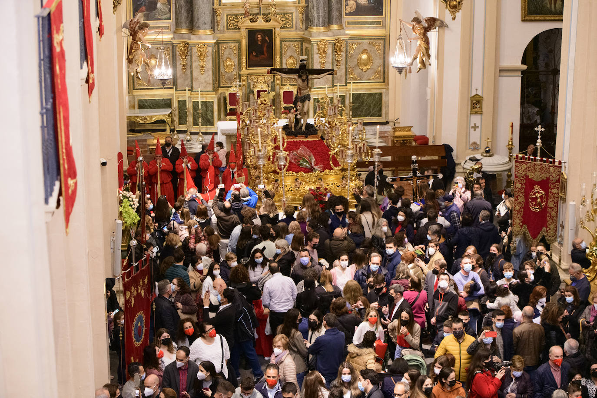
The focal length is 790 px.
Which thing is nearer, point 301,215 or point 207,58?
point 301,215

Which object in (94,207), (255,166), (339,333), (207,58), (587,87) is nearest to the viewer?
(94,207)

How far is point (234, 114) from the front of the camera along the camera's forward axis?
25.8 meters

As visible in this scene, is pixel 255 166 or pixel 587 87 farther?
pixel 255 166

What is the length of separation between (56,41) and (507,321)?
6.88 metres

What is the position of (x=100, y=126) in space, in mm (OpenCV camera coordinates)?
(-2674, -983, 10727)

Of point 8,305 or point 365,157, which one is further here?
point 365,157

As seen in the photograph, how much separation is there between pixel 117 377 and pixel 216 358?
1819 millimetres

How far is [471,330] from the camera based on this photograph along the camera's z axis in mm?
9430

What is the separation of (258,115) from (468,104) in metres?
5.46

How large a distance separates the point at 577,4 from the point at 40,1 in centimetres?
1133

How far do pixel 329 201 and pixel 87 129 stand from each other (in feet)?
22.9

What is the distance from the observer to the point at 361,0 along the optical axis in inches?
1060

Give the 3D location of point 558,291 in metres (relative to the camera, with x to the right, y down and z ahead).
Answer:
(4.09, 1.46, 12.50)

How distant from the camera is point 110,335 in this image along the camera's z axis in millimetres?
10445

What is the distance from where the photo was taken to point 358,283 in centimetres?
1054

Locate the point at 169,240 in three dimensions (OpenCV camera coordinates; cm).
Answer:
(-199, 65, 1222)

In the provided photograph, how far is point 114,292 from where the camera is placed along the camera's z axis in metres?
10.0

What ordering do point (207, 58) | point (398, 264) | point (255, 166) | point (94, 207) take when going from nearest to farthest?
point (94, 207)
point (398, 264)
point (255, 166)
point (207, 58)

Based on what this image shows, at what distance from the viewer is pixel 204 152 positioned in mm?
18453

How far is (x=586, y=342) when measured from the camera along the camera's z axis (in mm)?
9852

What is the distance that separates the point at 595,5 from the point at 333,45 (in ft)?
46.7

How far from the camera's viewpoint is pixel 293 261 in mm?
11719
